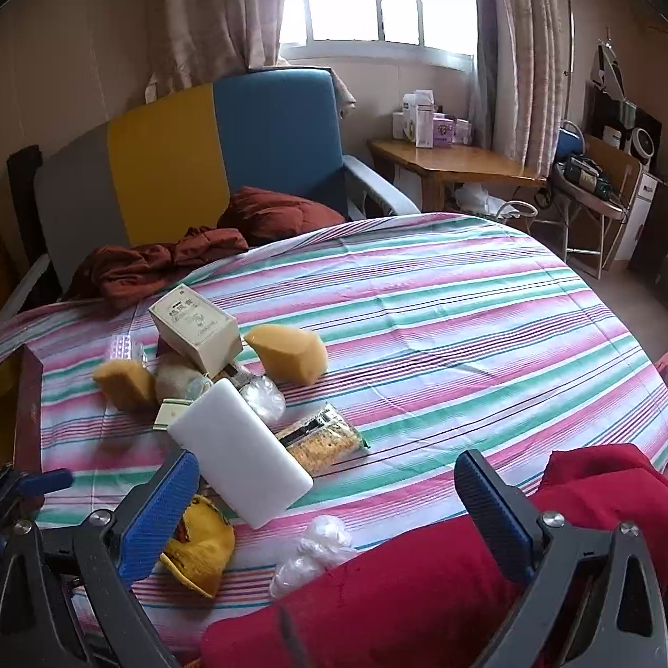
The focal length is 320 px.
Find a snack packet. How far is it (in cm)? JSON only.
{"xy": [323, 440], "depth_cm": 26.2}
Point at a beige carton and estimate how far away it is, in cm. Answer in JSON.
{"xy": [193, 327], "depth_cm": 29.1}
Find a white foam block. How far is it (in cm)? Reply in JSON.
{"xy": [240, 452], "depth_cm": 20.1}
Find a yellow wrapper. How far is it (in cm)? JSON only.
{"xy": [201, 550], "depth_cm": 18.7}
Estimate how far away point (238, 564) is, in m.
0.21
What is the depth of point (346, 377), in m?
0.33
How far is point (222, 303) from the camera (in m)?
0.43
